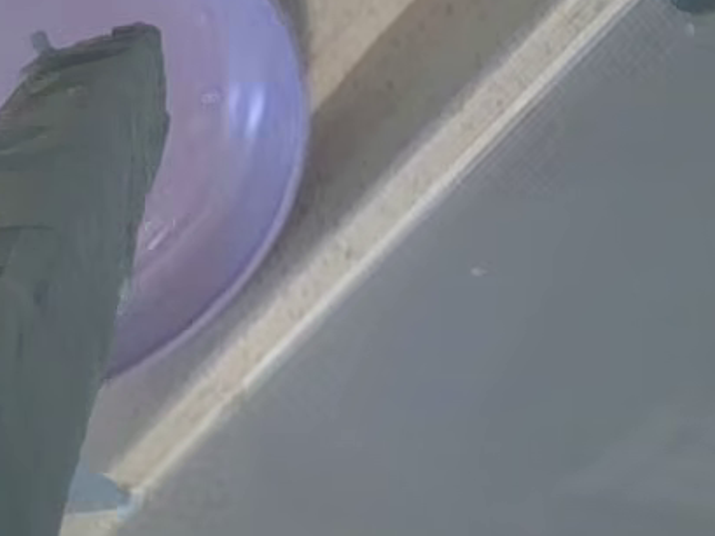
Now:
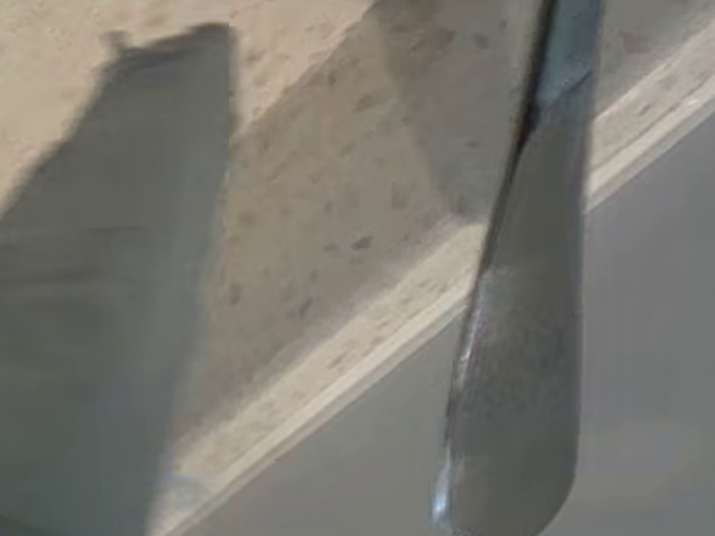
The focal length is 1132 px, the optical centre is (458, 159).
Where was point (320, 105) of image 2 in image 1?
out of view
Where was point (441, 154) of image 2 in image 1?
out of view
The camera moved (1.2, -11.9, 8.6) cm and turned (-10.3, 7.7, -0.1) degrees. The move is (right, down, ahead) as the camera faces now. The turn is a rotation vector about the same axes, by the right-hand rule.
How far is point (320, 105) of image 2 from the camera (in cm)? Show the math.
Match in image 1: out of view, so can't triangulate
Depth by eye ≈ 18.9 cm
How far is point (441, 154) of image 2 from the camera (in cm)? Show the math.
Match in image 1: out of view, so can't triangulate
Depth by eye ≈ 17.8 cm
